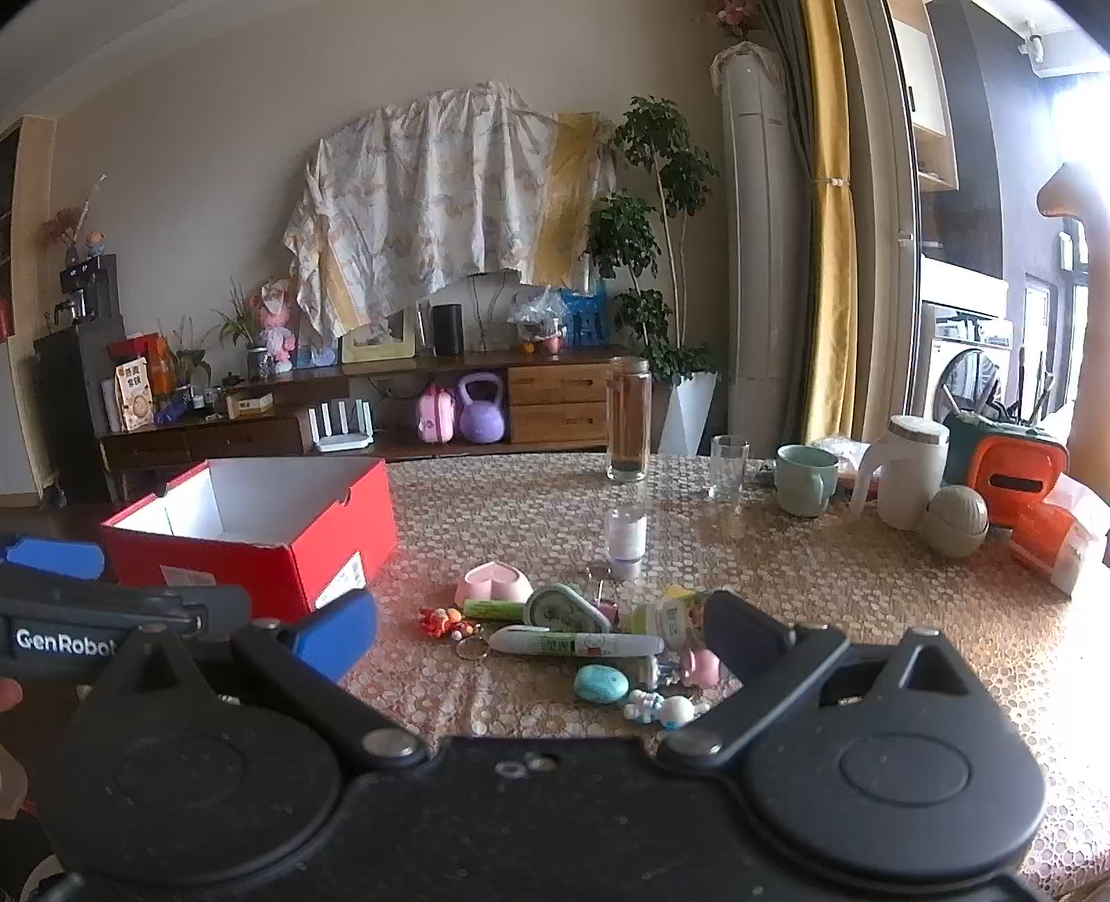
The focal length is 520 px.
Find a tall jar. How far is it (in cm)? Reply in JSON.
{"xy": [628, 420], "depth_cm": 72.0}
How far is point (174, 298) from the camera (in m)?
1.923
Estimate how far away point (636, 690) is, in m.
0.343
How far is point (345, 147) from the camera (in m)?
1.717
